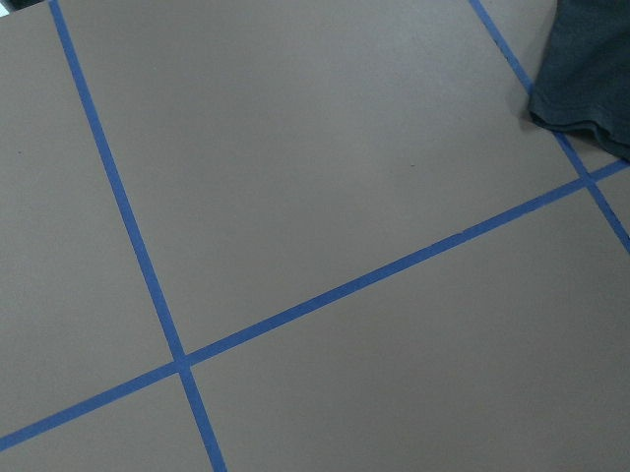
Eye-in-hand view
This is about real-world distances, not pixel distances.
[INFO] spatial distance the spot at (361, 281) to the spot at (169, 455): 21.2 cm.
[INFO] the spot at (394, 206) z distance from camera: 42.0 cm.
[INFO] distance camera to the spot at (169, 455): 36.7 cm.
